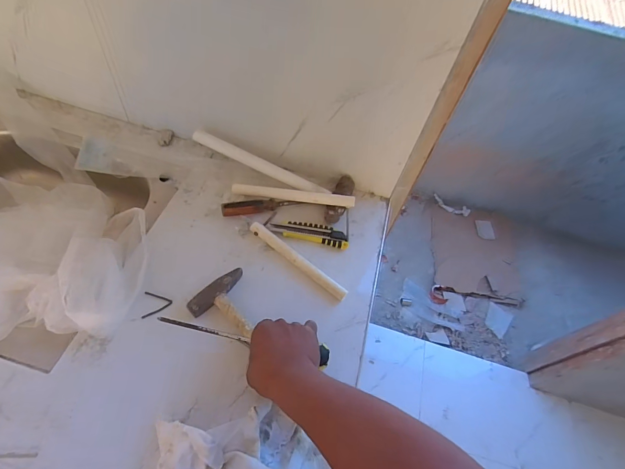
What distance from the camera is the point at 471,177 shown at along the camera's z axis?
6.295 feet

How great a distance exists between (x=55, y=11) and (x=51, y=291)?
0.496 metres

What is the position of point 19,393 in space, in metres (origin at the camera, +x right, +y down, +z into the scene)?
(-0.375, 0.204, 0.430)

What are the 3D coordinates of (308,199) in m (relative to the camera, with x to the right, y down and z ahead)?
(-0.007, -0.067, 0.636)

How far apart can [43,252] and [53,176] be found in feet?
1.204

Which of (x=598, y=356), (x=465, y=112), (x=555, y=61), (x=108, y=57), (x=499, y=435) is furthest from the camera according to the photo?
(x=465, y=112)

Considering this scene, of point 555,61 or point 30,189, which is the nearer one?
point 30,189

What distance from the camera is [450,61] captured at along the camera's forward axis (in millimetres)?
479

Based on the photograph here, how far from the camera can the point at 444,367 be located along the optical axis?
4.372ft

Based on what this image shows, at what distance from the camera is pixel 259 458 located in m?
0.407

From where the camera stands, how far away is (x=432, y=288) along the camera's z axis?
164.6 cm

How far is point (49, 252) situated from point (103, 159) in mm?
231

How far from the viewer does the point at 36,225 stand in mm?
526

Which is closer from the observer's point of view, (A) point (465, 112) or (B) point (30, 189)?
(B) point (30, 189)

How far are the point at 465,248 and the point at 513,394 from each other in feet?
2.500

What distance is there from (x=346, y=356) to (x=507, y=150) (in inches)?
68.65

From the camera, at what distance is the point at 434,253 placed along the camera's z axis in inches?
70.27

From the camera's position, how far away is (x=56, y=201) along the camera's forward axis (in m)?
0.647

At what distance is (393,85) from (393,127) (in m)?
0.070

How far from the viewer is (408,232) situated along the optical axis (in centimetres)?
183.6

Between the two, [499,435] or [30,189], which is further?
[499,435]

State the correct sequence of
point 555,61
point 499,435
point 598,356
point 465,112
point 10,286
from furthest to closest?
point 465,112, point 555,61, point 499,435, point 598,356, point 10,286

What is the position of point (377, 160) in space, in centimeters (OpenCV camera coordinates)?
(12.3, -14.1, 64.0)
